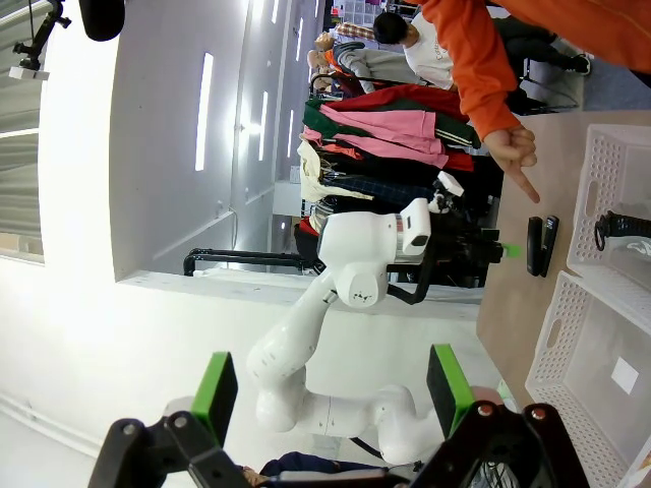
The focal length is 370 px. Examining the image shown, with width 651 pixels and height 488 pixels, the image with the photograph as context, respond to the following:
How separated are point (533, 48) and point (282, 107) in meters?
4.40

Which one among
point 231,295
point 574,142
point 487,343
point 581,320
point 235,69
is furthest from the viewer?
point 235,69

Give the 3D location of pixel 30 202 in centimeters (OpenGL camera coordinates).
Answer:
(-221.3, 34.2, -209.3)

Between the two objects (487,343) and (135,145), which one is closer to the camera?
(487,343)

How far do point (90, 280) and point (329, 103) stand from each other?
5.652 feet

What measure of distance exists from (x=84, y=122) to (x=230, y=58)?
6.674 ft

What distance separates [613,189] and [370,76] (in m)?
2.50

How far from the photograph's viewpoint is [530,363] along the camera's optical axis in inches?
25.52

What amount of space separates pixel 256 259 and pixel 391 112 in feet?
3.66

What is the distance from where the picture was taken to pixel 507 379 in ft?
2.41

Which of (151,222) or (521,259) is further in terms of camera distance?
(151,222)

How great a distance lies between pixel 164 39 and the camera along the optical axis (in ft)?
6.92

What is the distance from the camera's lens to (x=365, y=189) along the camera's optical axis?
1.77 m

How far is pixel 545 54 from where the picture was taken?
140.6cm

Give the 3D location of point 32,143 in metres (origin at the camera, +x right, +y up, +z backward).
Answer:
(-2.160, 0.768, -1.996)

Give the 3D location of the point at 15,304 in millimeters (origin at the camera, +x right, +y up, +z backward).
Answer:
(-2289, -409, -1989)

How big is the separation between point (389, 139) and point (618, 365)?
145.6 cm

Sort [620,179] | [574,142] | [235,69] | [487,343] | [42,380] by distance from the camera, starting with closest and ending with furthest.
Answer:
[620,179] < [574,142] < [487,343] < [42,380] < [235,69]

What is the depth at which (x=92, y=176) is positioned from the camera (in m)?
1.79

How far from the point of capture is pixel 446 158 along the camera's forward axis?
1694mm

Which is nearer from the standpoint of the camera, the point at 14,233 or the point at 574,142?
the point at 574,142

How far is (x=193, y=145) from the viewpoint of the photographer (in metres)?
2.83

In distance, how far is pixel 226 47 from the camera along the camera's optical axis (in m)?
3.16
